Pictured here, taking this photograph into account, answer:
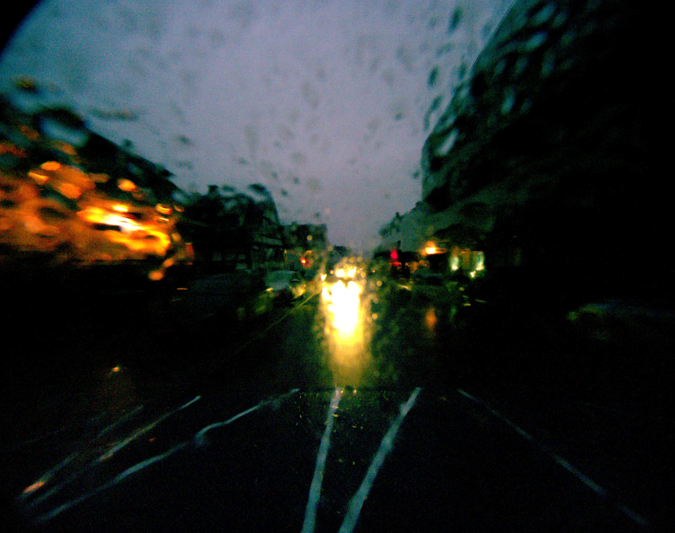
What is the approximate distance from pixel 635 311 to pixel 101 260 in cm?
1452

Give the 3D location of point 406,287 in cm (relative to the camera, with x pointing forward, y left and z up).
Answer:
(1867, -533, -149)

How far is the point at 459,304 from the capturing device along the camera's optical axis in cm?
1059

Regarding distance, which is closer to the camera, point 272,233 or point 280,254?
point 272,233

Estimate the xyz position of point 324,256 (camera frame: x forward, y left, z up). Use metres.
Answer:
(55.17, 3.28, 3.03)

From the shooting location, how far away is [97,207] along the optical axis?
826 cm

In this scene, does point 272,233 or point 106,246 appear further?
point 272,233

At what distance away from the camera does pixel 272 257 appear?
2313 centimetres

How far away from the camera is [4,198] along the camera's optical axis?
6.37 metres

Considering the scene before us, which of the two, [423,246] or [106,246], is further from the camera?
[423,246]

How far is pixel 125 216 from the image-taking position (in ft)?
31.5

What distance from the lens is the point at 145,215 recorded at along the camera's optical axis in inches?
378

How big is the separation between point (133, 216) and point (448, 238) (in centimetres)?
1610

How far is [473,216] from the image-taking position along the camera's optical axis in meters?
11.5

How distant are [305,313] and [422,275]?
20.6 m

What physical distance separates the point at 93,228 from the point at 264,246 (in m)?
13.1

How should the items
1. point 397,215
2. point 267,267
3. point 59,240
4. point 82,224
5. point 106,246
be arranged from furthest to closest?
point 397,215
point 267,267
point 106,246
point 82,224
point 59,240

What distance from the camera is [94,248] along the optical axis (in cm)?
859

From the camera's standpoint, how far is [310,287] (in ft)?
64.1

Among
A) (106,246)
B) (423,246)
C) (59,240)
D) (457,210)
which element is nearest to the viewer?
(59,240)

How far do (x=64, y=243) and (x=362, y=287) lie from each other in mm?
16972

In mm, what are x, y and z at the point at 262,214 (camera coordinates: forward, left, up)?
(20759, 6730, 4811)

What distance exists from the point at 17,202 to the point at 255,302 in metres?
7.32
